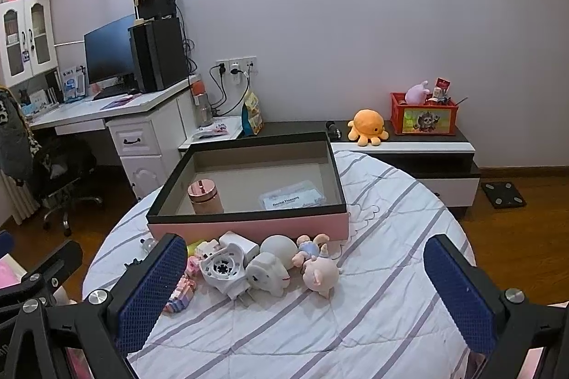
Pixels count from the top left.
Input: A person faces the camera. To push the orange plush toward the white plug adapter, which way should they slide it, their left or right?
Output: right
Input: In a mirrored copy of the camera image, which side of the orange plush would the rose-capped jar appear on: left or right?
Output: right
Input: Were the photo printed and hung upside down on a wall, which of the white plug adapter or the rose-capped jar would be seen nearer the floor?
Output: the rose-capped jar
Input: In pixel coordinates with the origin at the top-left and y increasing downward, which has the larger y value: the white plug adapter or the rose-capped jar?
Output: the white plug adapter
